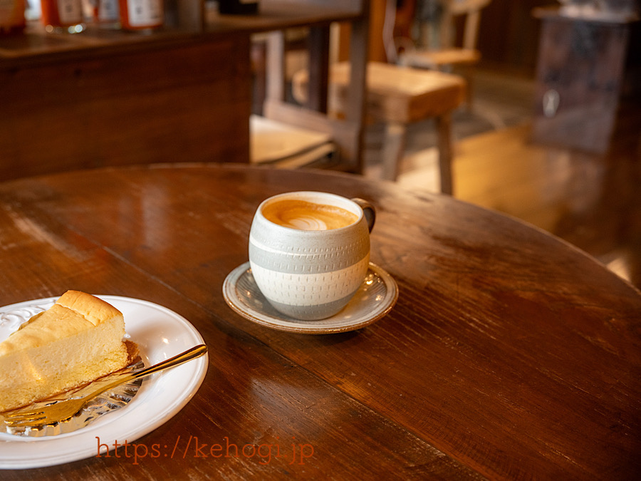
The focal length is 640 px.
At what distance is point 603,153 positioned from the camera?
11.8ft

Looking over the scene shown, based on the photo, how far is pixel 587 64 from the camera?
3682mm

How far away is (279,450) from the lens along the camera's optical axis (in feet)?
1.70

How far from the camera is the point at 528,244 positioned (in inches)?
35.2

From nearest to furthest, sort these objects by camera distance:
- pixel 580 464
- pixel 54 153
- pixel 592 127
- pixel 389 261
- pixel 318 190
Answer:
1. pixel 580 464
2. pixel 389 261
3. pixel 318 190
4. pixel 54 153
5. pixel 592 127

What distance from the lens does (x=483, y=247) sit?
88 cm

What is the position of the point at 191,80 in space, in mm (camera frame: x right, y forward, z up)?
(-363, 1796, 450)

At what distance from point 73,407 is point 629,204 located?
2.91 metres

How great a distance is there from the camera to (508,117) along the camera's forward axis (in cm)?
441

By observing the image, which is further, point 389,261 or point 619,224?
point 619,224

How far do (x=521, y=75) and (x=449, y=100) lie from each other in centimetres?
350

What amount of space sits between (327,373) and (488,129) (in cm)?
378

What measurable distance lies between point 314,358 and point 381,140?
10.5 ft

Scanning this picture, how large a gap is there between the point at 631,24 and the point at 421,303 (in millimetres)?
3430

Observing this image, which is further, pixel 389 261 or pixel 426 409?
pixel 389 261

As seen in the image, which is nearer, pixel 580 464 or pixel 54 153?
pixel 580 464

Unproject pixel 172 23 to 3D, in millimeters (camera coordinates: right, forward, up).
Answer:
(-413, 1779, 602)

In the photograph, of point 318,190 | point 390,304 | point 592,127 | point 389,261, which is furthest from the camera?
point 592,127

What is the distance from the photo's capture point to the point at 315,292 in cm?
64

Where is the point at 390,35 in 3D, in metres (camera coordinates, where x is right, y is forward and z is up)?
(0.52, 4.77, 1.53)

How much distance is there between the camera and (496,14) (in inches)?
228

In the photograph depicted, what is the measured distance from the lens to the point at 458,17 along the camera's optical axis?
19.2 ft

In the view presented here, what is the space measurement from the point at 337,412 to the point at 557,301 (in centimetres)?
34
